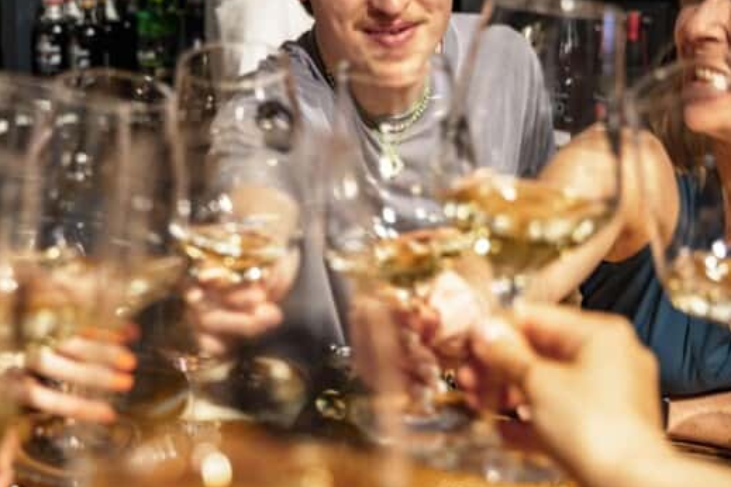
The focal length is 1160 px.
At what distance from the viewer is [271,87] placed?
1017 millimetres

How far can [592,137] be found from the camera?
3.45ft

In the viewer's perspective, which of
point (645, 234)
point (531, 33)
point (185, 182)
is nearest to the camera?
point (185, 182)

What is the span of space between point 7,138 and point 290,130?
23cm

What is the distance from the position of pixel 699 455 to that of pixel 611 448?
1.73ft

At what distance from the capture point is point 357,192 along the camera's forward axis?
96 centimetres

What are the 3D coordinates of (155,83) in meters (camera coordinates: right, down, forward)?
(-0.22, -0.17, 1.22)

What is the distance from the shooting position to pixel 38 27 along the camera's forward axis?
3.27 metres

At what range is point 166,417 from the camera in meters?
0.65

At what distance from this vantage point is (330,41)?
2.00 m

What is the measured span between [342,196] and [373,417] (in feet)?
1.10

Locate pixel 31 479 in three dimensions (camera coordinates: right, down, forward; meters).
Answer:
(-0.30, 0.21, 1.02)

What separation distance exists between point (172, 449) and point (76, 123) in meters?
0.38

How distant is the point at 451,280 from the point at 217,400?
40 cm

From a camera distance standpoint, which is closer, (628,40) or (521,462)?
(521,462)

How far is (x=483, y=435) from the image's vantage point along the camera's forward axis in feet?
3.11

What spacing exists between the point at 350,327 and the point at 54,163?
34 cm

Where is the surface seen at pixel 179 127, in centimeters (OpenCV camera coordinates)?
(-16, -10, 102)

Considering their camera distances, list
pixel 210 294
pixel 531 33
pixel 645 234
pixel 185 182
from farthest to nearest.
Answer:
pixel 645 234 > pixel 531 33 > pixel 185 182 > pixel 210 294

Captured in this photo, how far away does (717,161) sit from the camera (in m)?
1.09

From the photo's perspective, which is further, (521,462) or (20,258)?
(521,462)

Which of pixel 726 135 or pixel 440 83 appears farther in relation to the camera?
pixel 440 83

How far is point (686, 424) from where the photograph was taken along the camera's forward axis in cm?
139
